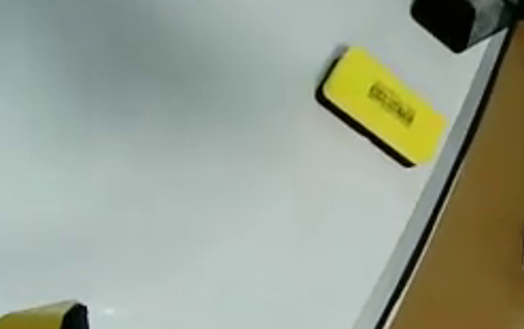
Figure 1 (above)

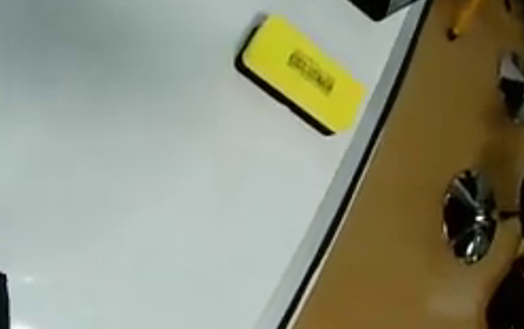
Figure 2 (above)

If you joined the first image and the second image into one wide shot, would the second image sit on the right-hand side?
yes
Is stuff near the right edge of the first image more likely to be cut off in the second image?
no
